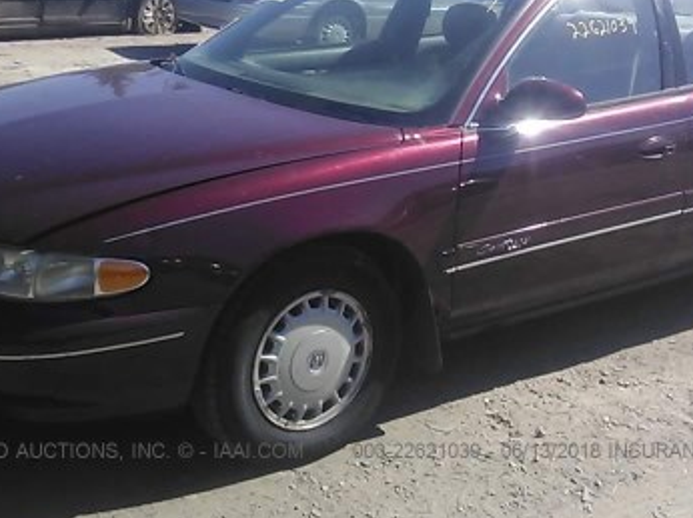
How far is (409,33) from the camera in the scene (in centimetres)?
452

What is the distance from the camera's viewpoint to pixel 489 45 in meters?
4.20

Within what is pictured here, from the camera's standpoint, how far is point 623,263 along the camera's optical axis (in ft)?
15.1

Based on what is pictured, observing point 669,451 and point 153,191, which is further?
point 669,451

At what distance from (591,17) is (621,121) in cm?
44

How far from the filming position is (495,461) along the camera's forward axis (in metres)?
3.97

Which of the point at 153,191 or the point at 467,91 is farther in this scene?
the point at 467,91

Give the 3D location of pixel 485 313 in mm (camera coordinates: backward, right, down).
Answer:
(-4171, 506, 196)

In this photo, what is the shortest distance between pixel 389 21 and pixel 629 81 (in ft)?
3.29

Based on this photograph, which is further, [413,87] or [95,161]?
[413,87]

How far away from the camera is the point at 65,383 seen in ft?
10.8

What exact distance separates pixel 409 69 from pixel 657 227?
4.07 feet

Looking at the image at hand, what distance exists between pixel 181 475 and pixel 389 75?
1669mm

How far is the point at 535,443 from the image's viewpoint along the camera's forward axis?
4108 millimetres

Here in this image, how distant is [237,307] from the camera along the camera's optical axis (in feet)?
11.4

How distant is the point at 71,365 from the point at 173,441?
0.75 m

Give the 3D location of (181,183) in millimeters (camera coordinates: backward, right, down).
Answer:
(-3410, -494, -228)

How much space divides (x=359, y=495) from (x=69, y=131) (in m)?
1.53

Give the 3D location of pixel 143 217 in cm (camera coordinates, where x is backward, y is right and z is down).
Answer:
(-330, -59, -12)

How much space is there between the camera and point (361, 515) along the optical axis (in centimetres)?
359

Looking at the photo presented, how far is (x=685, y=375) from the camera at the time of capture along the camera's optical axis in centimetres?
477
